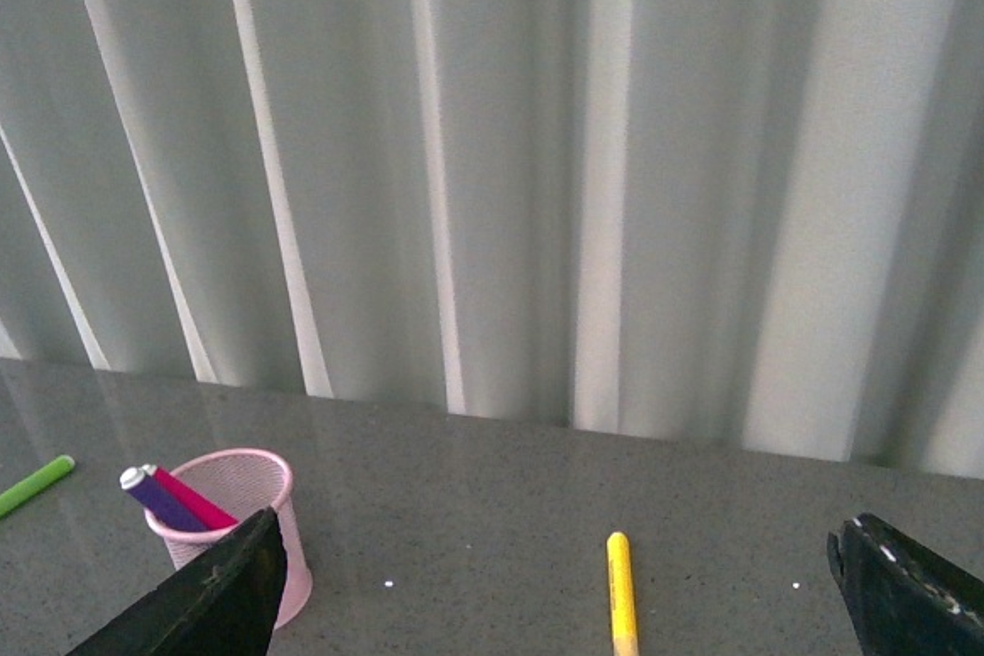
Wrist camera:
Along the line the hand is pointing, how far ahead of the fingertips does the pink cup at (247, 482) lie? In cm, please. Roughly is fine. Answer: approx. 31cm
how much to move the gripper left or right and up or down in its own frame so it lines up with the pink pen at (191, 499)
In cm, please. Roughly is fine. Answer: left 21cm; down 22cm
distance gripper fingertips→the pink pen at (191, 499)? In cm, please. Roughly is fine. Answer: approx. 40cm
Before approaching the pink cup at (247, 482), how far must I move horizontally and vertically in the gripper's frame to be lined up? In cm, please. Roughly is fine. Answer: left 19cm; down 23cm
